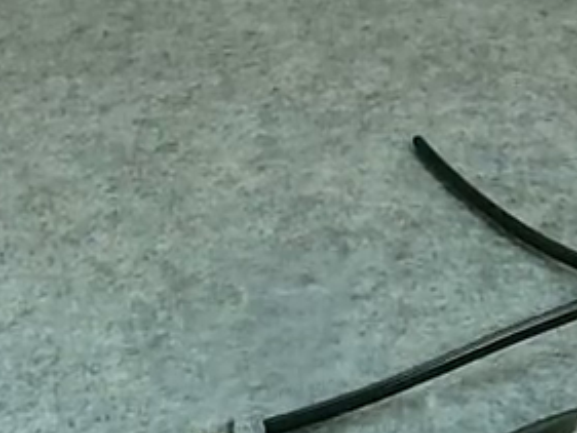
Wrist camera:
Which is at less depth: the point at (493, 132) or the point at (44, 60)?
A: the point at (493, 132) B: the point at (44, 60)
A
Which one is more in the foreground, the point at (368, 286) or the point at (253, 171)?
A: the point at (253, 171) B: the point at (368, 286)
B
From this vantage point, how far off is the point at (132, 130)?
A: 6.0in B: 12.0in
B
Figure out whether the point at (559, 50) or the point at (360, 185) is nearer the camera.
A: the point at (559, 50) B: the point at (360, 185)
B
Any idea how far the point at (559, 50) is from the point at (44, 60)?
A: 7.1in B: 11.3in
A
How far do you reckon the point at (253, 171) is from the point at (360, 185)?
A: 2.4in B: 1.3in
B
Kindly provide the distance between the point at (493, 132) and the point at (132, 130).
A: 2.7in B: 4.5in
B
